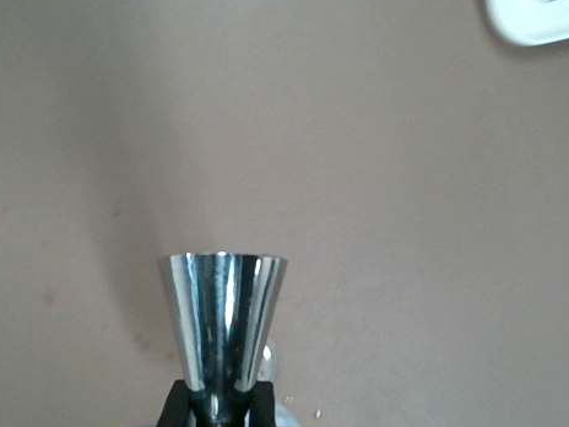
**Question:** How far are pixel <27, 129> and the jigger near <222, 331> from each other? (in metres)
**Answer:** 0.279 m

**Question:** Camera distance of the jigger near <222, 331>? (in metres)
**Answer:** 0.129 m

**Question:** How far is pixel <448, 279> from me, looking through this camera? (in metres)
**Answer:** 0.371 m

**Question:** Pixel <0, 26> from pixel <412, 42>, distance? (in metres)
**Answer:** 0.291 m

**Question:** Is pixel <318, 426> more distant from the camera than 0.7 m?
**Answer:** no

**Question:** Along the viewing direction, how far away is pixel <552, 77>? (in metres)
**Answer:** 0.369 m

